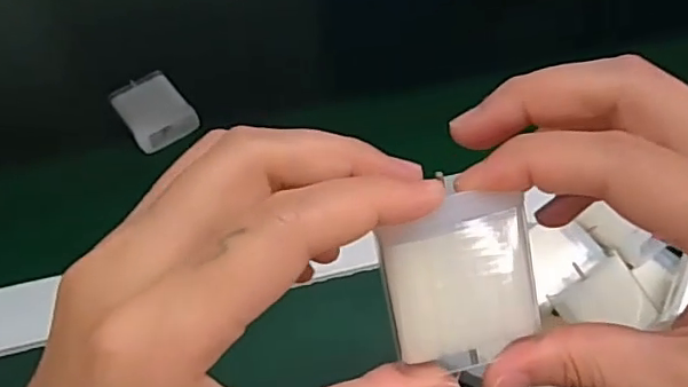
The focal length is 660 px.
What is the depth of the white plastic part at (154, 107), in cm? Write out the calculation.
Endpoints: (133, 80), (175, 142)
Physical size: about 5.1 cm
Apparent size = sqrt((175 - 133)^2 + (142 - 80)^2) = 75 px
Depth = focal length * physical size / apparent size = 660 * 5.1 / 75 = 44.9 cm
